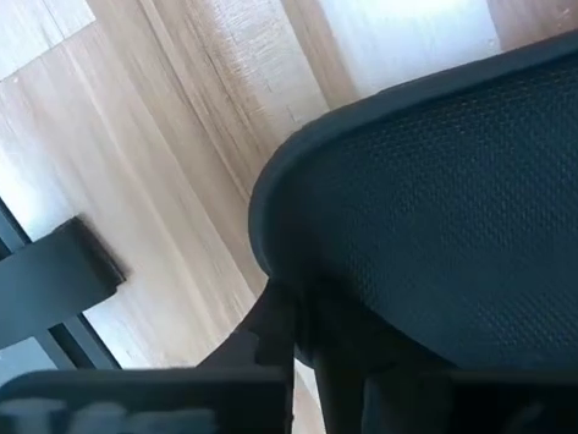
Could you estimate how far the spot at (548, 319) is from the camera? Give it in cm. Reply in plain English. The camera is 10.2 cm from the spot at (548, 319).
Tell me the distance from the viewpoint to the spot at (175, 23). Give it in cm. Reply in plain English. I'd estimate 8.2 cm.
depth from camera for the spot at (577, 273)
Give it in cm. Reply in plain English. 9.8 cm or so.
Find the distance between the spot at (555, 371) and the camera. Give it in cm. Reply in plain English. Looks like 10.7 cm.
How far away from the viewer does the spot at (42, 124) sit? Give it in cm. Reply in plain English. It's 8.6 cm away.
